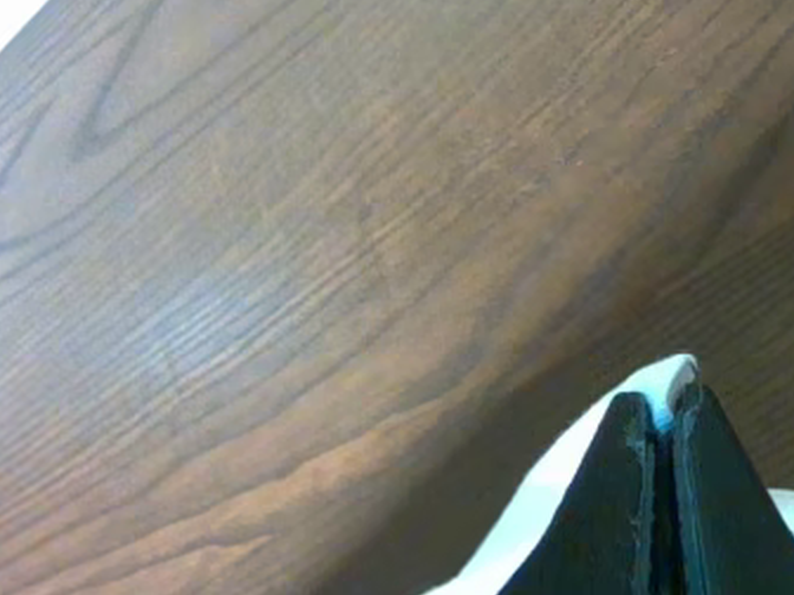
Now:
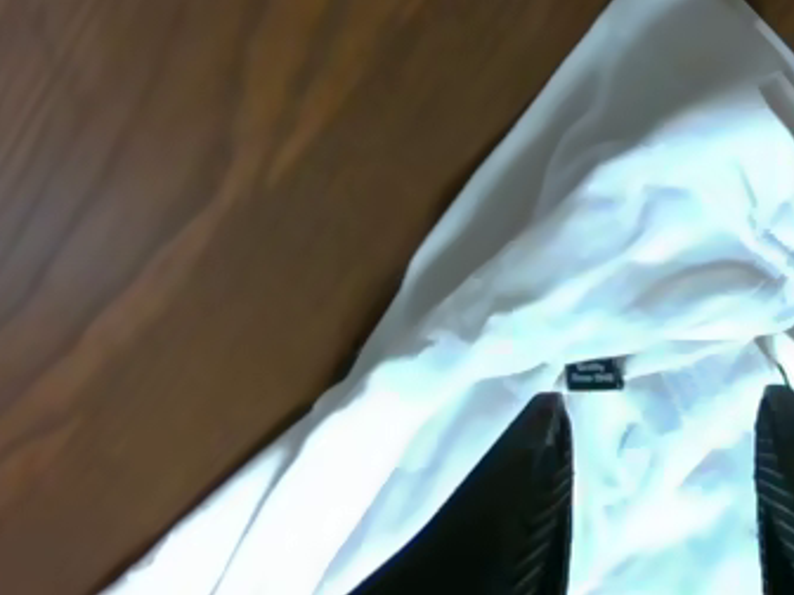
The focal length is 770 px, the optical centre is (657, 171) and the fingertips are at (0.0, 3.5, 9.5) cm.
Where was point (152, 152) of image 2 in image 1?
[411, 335]
